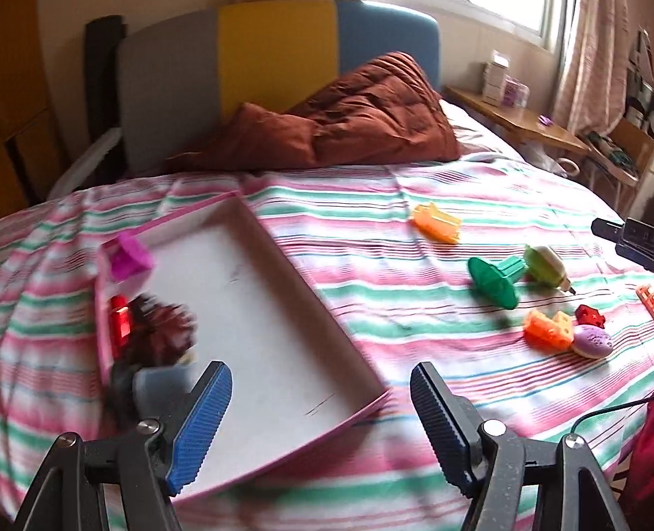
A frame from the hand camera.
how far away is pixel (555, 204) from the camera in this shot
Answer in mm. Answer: 478 mm.
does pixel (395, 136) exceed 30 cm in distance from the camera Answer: Yes.
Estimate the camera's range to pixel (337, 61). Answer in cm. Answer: 81.9 cm.
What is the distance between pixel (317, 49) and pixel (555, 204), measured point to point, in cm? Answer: 79.8 cm.
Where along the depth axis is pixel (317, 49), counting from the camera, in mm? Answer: 790 mm.
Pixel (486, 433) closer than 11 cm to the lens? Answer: Yes.
